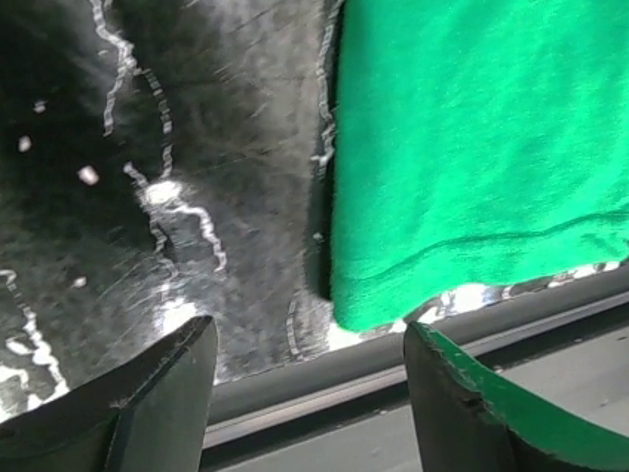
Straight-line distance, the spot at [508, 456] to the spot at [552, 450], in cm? roughly 1.0 centimeters
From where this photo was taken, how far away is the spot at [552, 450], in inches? roughly 2.7 inches
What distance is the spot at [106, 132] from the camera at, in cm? roughly 13.4 centimeters
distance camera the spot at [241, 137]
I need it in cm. roughly 14.9 centimeters
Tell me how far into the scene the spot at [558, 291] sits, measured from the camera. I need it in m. roughly 0.253 meters
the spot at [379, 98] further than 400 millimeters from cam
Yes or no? no
